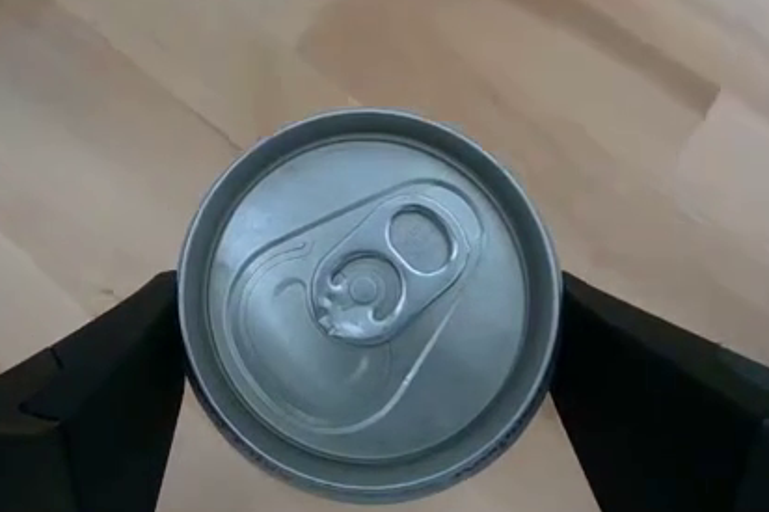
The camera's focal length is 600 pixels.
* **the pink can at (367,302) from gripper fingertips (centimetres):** 2
